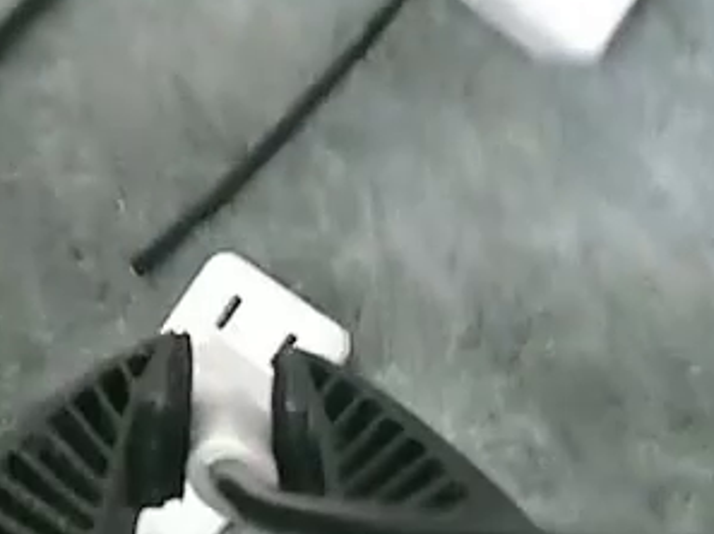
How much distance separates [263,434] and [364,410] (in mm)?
13

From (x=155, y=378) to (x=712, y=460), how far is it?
12.5 centimetres

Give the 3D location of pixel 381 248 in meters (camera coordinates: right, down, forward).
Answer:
(0.005, -0.004, 0.214)

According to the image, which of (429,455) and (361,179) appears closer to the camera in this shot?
(429,455)

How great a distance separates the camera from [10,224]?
216 mm

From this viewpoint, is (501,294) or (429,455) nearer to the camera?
(429,455)

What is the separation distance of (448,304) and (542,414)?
27 millimetres

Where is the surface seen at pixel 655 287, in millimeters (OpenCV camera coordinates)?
(57, 4, 212)

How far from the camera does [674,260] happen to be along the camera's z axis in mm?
213

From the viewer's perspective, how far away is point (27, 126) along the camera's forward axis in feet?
0.72

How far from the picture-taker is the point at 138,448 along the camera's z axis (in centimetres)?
11.3

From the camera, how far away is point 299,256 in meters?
0.21

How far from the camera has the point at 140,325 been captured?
0.697 feet

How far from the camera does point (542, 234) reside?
0.704 feet

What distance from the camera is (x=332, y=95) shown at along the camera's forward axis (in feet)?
0.72

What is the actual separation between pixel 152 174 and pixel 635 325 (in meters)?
0.10

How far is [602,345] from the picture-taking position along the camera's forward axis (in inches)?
8.28

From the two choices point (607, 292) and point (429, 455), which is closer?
point (429, 455)

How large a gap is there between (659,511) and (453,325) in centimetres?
5.0

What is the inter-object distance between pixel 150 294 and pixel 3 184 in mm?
39

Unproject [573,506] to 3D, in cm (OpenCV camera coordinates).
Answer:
(4.0, 4.4, 20.5)
